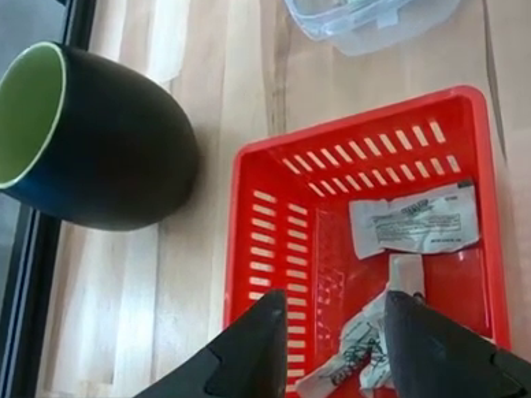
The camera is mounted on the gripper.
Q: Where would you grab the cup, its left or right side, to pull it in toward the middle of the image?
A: right
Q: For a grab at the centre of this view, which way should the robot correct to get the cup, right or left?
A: left
